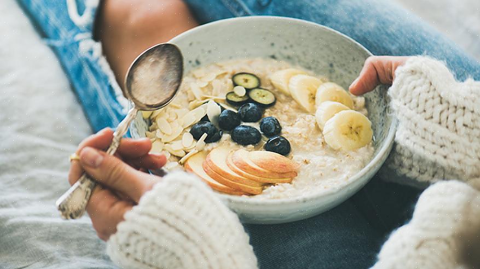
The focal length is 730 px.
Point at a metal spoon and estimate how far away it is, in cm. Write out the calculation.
Position in the image: (145, 95)
Opposite edges: (63, 217), (175, 46)
Apparent size = sqrt((175 - 63)^2 + (217 - 46)^2) = 204 px
Physical size ≈ 13.2 cm
Depth = focal length * physical size / apparent size = 730 * 13.2 / 204 = 47.2 cm
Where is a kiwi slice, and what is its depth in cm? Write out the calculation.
Position in the image: (246, 80)
Opposite edges: (231, 77), (259, 82)
Apparent size = sqrt((259 - 231)^2 + (82 - 77)^2) = 28 px
Physical size ≈ 2.1 cm
Depth = focal length * physical size / apparent size = 730 * 2.1 / 28 = 54.8 cm
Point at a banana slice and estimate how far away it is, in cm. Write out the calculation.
Position in the image: (348, 130)
Opposite edges: (323, 133), (371, 128)
Apparent size = sqrt((371 - 323)^2 + (133 - 128)^2) = 48 px
Physical size ≈ 3.2 cm
Depth = focal length * physical size / apparent size = 730 * 3.2 / 48 = 48.7 cm
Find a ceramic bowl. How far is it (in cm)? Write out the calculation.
Position in the image: (306, 56)
Opposite edges: (242, 18), (350, 196)
Apparent size = sqrt((350 - 242)^2 + (196 - 18)^2) = 208 px
Physical size ≈ 15.2 cm
Depth = focal length * physical size / apparent size = 730 * 15.2 / 208 = 53.3 cm
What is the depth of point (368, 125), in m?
0.493
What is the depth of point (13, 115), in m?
0.567
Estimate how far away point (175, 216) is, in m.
0.403
